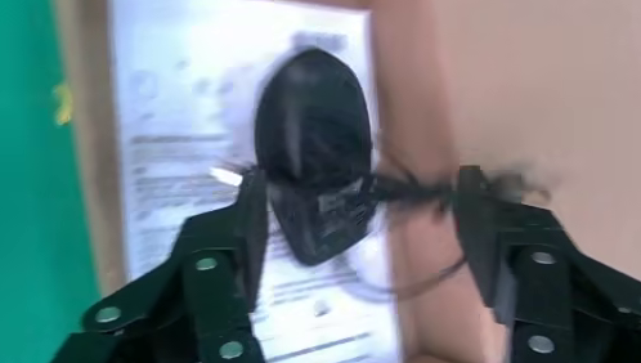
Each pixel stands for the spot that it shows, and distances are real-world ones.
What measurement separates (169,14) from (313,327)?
0.172m

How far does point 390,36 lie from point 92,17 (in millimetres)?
151

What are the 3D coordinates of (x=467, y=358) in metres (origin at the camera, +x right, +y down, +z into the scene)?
(0.079, 0.094, 0.298)

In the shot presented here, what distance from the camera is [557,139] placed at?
308 mm

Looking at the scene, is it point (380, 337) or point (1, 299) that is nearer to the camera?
point (1, 299)

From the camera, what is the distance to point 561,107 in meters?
0.312

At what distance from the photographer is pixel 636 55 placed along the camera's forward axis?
0.356 m

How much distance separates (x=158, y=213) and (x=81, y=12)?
0.096 meters

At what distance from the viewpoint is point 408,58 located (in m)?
0.293

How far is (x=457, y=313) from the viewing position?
11.87 inches

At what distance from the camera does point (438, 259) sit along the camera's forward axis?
0.304 meters

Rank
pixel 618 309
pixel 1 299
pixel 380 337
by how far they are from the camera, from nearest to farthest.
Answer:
pixel 618 309, pixel 1 299, pixel 380 337

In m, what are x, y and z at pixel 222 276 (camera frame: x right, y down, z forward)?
(-0.019, 0.019, 0.110)

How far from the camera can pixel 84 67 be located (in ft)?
0.807

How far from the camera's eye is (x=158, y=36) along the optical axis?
269mm

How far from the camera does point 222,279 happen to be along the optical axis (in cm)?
10.9

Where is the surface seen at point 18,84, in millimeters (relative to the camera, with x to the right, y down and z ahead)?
(-128, -41, 239)

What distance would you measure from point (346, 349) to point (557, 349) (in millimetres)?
220

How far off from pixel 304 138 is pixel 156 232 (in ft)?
0.269

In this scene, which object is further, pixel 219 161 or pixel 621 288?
pixel 219 161

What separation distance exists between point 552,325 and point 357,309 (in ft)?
0.711

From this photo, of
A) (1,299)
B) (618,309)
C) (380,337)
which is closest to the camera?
(618,309)

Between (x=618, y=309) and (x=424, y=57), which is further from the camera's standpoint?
(x=424, y=57)
